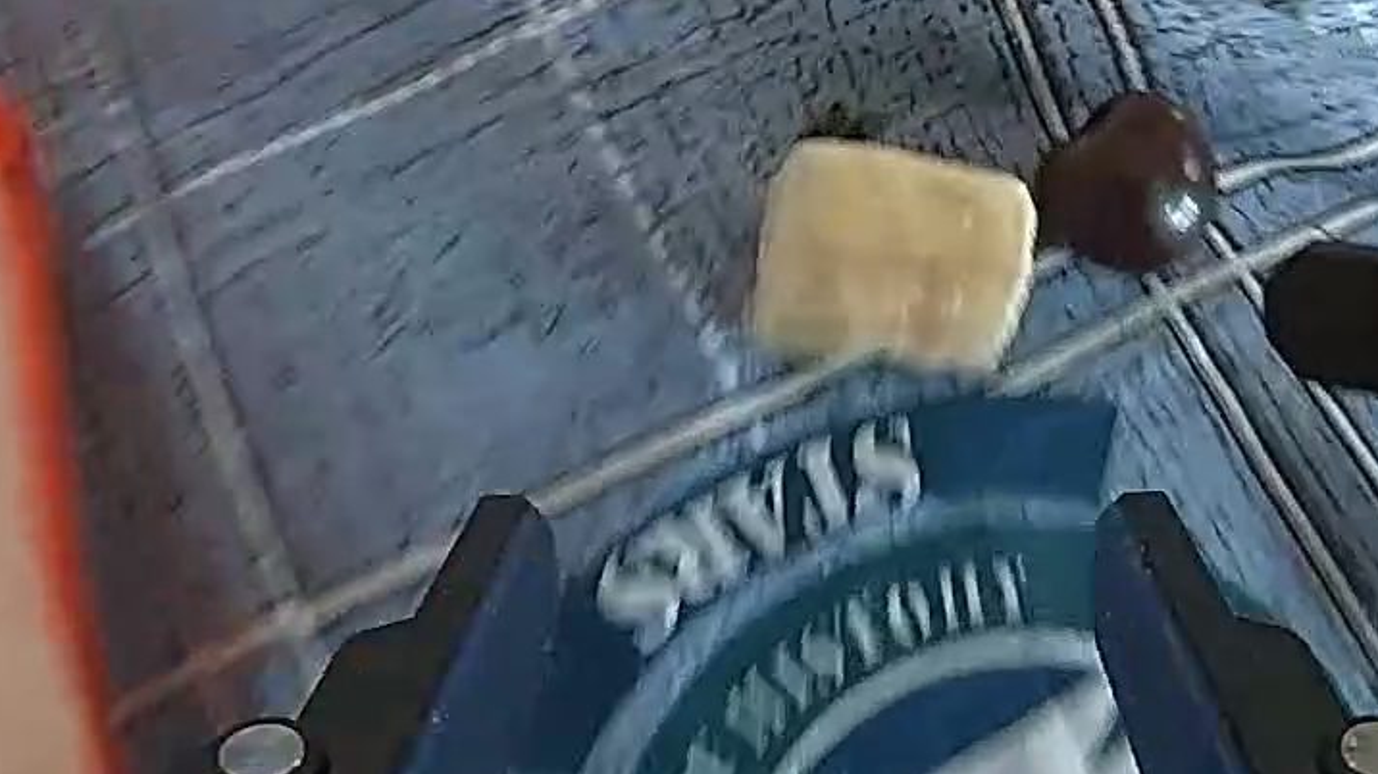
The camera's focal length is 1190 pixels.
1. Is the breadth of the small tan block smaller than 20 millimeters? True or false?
false
